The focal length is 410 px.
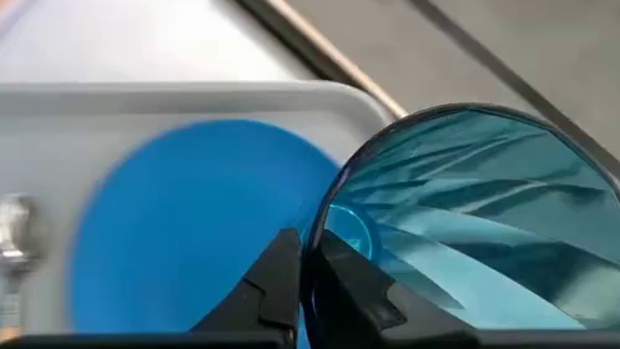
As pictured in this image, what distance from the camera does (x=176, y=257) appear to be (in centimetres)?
31.4

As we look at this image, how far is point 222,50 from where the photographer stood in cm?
38.7

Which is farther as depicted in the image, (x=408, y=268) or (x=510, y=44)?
(x=510, y=44)

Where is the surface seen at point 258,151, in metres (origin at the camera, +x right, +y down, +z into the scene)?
(-0.045, -0.020, 0.350)

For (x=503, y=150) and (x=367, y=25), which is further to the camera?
(x=367, y=25)

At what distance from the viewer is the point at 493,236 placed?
139 mm

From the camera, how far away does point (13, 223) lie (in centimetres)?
28.6

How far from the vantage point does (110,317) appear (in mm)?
285

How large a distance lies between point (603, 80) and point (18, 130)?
207.2 cm

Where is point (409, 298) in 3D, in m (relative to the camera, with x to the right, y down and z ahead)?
(0.017, 0.021, 0.069)

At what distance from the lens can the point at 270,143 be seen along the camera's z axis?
13.90 inches

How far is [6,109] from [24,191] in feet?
0.25

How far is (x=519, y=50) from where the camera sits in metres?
1.72

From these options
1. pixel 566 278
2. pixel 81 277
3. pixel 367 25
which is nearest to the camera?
pixel 566 278

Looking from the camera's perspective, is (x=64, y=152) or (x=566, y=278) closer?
(x=566, y=278)

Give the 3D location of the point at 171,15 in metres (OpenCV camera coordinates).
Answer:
(-0.136, -0.156, 0.389)

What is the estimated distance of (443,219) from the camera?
0.14 meters

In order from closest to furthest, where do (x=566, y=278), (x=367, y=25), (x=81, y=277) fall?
(x=566, y=278) → (x=81, y=277) → (x=367, y=25)

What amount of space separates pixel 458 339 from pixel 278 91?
0.34 metres

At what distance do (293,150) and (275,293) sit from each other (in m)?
0.29

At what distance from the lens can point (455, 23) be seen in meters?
1.68

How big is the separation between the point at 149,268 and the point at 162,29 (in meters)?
0.23

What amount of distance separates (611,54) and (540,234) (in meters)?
2.12
